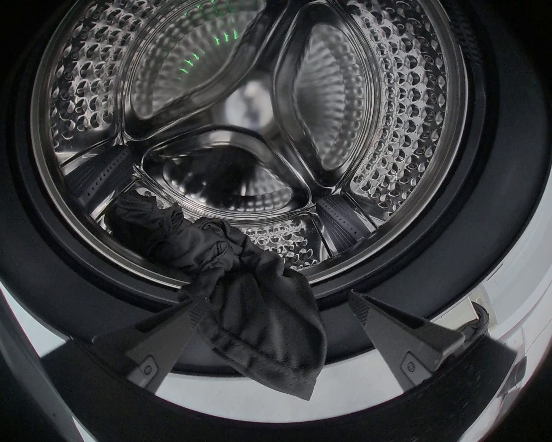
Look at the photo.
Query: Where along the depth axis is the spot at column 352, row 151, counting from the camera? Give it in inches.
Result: About 11.4 inches from the camera.
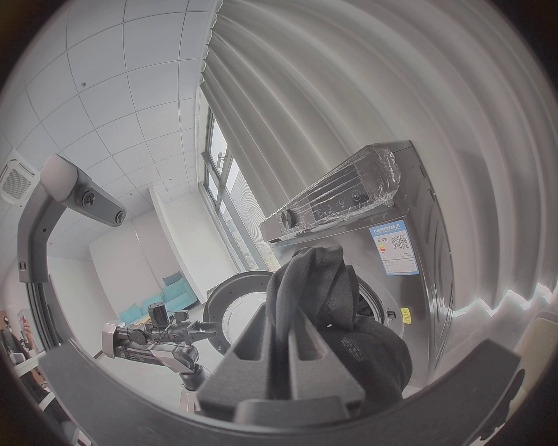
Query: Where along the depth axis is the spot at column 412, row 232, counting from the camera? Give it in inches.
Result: About 7.6 inches from the camera.
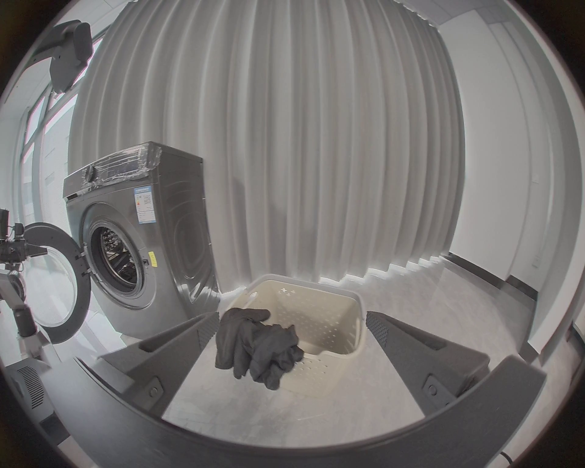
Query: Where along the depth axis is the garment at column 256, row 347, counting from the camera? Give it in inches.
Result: About 12.8 inches from the camera.
